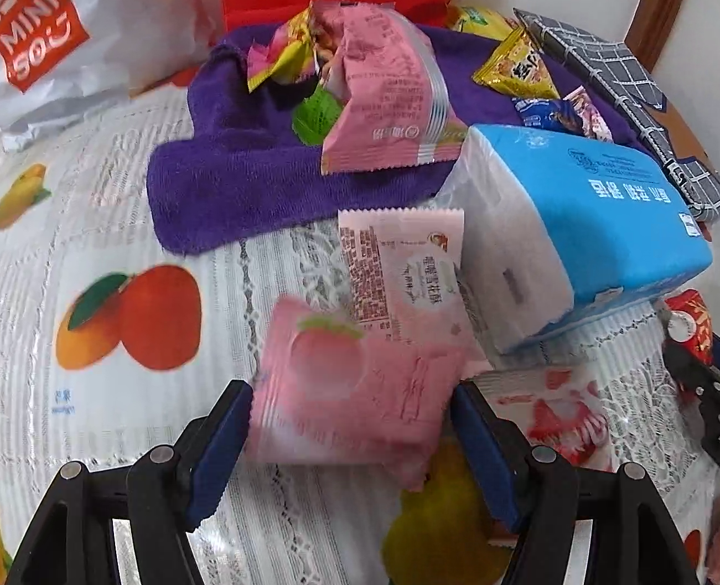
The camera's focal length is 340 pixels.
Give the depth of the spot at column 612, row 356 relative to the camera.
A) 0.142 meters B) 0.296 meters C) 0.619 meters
A
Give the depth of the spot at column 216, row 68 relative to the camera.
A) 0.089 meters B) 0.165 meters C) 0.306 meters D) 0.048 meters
B
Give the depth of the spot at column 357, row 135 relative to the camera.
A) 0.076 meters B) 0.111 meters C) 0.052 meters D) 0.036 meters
B
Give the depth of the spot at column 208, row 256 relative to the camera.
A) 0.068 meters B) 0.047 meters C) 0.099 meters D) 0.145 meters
D
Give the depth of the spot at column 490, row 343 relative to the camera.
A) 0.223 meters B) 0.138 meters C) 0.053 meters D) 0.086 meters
B
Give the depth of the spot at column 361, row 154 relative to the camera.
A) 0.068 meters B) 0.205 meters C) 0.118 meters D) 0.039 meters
C
